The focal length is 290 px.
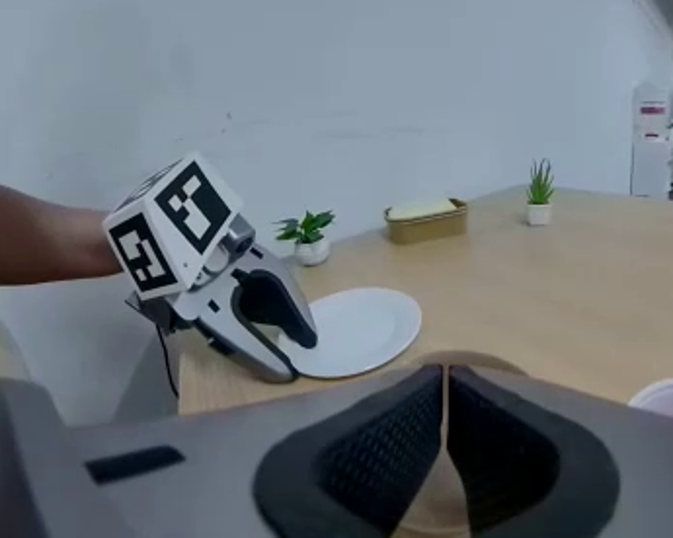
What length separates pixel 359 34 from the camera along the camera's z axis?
0.574m

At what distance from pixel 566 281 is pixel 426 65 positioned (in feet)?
2.226

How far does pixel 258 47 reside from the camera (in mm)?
525

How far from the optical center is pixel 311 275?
1.687ft

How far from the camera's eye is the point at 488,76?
2.391 feet

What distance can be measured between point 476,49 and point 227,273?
3.079ft

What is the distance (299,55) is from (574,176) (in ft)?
4.416

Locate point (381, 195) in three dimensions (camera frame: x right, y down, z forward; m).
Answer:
(0.105, -0.181, 0.715)

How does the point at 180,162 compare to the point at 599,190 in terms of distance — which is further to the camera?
the point at 599,190

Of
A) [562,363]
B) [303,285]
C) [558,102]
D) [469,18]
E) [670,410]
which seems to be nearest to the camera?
[670,410]

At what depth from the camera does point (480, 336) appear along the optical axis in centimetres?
26.3

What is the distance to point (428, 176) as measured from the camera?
2.453 feet

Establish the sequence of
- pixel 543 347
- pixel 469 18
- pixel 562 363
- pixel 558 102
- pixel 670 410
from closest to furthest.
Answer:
pixel 670 410, pixel 562 363, pixel 543 347, pixel 469 18, pixel 558 102

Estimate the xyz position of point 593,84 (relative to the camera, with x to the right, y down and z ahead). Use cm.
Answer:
(132.3, -101.2, 97.3)

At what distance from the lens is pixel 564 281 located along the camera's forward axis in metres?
0.292

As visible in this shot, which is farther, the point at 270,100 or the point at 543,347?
the point at 270,100

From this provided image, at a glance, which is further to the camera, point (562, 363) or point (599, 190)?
point (599, 190)

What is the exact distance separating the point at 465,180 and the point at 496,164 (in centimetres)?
16.2

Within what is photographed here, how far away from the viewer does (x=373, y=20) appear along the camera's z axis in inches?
22.49

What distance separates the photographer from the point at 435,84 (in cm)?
67.8

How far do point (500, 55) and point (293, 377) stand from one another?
42.51 inches

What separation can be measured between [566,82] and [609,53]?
79.0cm

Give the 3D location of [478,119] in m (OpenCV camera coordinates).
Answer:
(0.415, -0.466, 0.758)
